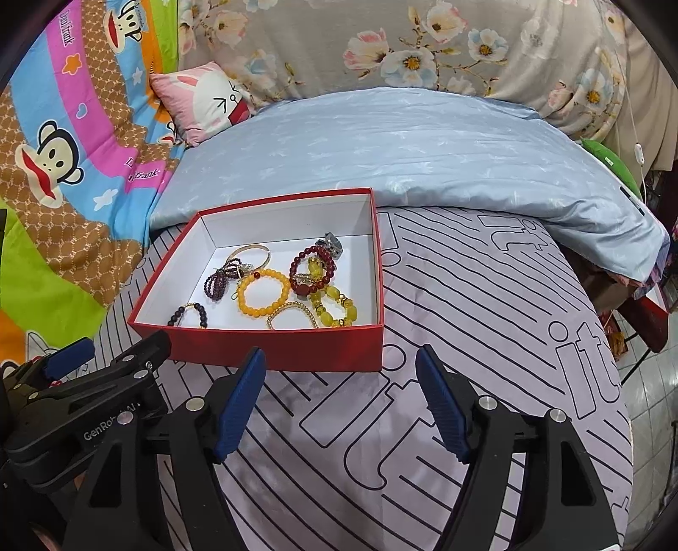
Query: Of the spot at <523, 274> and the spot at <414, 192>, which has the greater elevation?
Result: The spot at <414, 192>
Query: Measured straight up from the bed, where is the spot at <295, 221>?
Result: Roughly 2.7 cm
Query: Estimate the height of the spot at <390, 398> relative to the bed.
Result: Roughly 0.0 cm
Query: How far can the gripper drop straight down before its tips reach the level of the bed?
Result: Roughly 8.2 cm
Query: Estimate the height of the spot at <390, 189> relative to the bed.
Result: Roughly 2.9 cm
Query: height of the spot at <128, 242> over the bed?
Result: Roughly 2.8 cm
